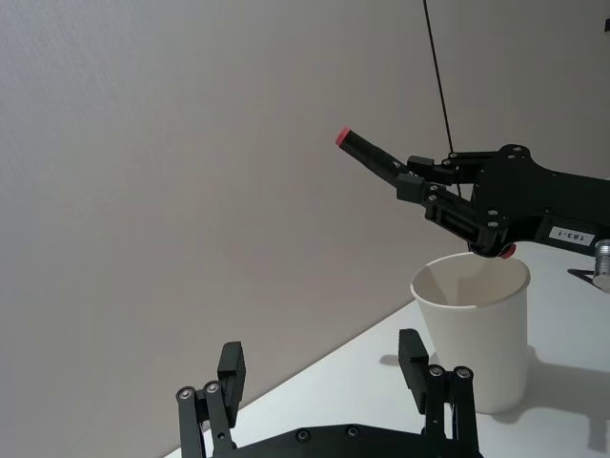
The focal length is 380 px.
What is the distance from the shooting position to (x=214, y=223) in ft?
1.179

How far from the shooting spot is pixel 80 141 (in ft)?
0.982

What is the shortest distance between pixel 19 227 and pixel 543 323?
0.487 meters

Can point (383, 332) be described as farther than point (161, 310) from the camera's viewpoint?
Yes

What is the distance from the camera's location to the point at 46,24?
0.916 ft

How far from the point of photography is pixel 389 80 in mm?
439

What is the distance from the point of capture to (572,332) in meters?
0.362

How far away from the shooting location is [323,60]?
1.298 feet

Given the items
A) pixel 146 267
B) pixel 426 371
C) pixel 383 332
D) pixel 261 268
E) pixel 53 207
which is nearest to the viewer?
pixel 426 371

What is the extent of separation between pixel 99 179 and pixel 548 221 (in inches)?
12.82

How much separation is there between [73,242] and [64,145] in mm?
78

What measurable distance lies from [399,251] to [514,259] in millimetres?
177

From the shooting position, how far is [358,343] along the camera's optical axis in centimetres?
43.6

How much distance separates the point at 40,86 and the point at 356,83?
29.6 centimetres

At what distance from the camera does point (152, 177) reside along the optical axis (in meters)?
0.328

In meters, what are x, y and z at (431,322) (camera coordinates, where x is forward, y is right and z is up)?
(0.292, 0.097, -0.078)

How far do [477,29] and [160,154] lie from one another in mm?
436

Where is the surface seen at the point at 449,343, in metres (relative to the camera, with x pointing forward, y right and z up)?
(0.289, 0.111, -0.093)

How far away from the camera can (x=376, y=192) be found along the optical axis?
447 mm

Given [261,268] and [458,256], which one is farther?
[261,268]

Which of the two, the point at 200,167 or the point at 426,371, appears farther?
the point at 200,167

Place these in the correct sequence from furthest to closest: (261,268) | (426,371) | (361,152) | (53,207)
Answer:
(261,268) → (53,207) → (361,152) → (426,371)

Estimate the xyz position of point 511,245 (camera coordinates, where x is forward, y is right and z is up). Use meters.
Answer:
(0.236, 0.130, -0.014)
